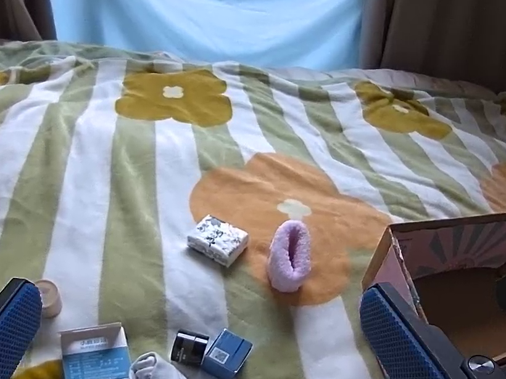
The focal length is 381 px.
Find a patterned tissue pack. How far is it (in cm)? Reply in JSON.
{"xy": [217, 238], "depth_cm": 45.0}
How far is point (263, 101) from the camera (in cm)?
83.2
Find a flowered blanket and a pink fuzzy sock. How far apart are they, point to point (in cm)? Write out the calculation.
Flowered blanket: pixel (91, 169), depth ≈ 54.7 cm
Pink fuzzy sock: pixel (290, 255), depth ≈ 41.5 cm
Difference across the image ≈ 28.1 cm
Depth difference = 54.7 − 41.5 = 13.2 cm
Straight-line distance = √(difference across the image² + depth difference²) = √(28.1² + 13.2²) = 31.0 cm
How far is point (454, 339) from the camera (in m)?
0.33
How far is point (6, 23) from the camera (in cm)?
97.4
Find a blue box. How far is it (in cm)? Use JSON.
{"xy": [228, 353], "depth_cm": 33.3}
